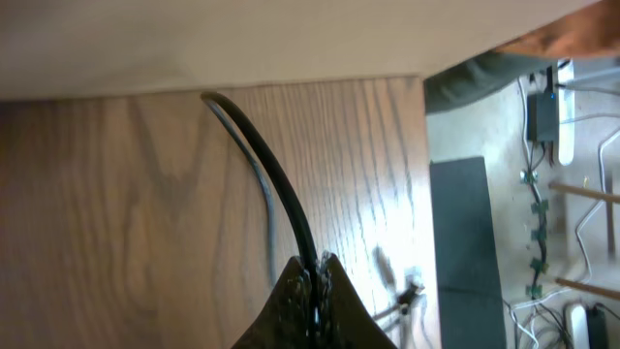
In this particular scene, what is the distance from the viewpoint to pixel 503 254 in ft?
4.287

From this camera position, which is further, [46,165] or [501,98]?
[501,98]

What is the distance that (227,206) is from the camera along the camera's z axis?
0.914ft

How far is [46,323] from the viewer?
25.5 cm

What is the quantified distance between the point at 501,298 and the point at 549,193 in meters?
0.497

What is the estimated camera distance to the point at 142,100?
0.262 meters

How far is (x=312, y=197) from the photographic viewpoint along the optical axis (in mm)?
293

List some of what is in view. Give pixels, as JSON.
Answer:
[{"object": "thicker black wire", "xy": [274, 170]}]

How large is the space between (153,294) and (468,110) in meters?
1.316

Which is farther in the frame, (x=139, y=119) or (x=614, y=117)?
(x=614, y=117)

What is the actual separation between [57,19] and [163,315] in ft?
0.778

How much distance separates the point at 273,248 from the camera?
289 millimetres

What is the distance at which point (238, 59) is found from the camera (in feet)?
0.685

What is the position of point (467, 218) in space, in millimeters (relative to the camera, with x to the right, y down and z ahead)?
(648, 185, 1265)

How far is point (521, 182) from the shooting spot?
1.318 meters

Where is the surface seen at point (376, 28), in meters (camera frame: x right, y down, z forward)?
(0.040, -0.083, 0.180)

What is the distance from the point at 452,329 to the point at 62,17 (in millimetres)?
1508

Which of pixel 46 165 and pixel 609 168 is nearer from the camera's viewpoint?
pixel 46 165
